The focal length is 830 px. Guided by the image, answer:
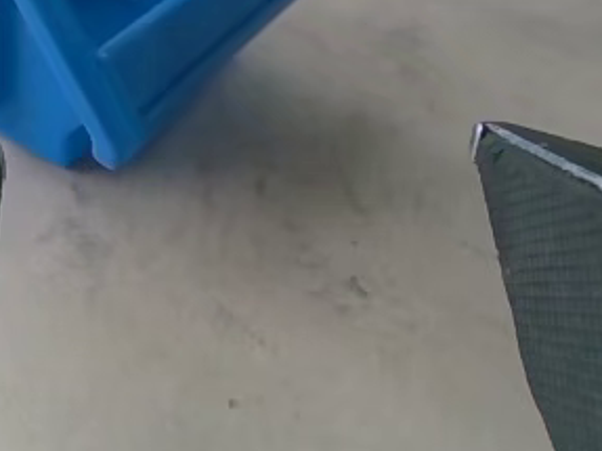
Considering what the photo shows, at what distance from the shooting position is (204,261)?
0.219 metres

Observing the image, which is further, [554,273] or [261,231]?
[261,231]

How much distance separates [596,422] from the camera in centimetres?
8.1

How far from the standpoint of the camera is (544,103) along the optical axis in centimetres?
30.6

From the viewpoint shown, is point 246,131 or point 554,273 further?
point 246,131

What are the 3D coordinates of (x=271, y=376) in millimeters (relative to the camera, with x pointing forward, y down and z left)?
(198, 35, 7)

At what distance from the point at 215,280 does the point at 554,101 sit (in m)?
0.157

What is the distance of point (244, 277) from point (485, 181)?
119mm

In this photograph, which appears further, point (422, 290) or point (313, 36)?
point (313, 36)

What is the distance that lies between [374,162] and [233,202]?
51 millimetres

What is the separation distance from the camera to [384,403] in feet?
0.658

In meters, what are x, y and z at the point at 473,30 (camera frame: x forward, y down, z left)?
(0.337, -0.078, -0.068)

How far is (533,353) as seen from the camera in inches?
3.70

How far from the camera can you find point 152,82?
20.3 cm

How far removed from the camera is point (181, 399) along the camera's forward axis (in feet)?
0.617

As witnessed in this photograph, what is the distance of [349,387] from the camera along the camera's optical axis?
201 mm

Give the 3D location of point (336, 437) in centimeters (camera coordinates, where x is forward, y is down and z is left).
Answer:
(19.1, 4.6, -0.7)

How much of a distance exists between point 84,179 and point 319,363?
84 millimetres

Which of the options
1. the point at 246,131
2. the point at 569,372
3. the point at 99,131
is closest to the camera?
the point at 569,372

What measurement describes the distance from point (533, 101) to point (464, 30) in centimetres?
4.8

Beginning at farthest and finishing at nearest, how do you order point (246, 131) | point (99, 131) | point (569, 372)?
point (246, 131) > point (99, 131) > point (569, 372)

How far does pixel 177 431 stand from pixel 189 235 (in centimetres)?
6.0

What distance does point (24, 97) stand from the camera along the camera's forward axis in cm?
21.1
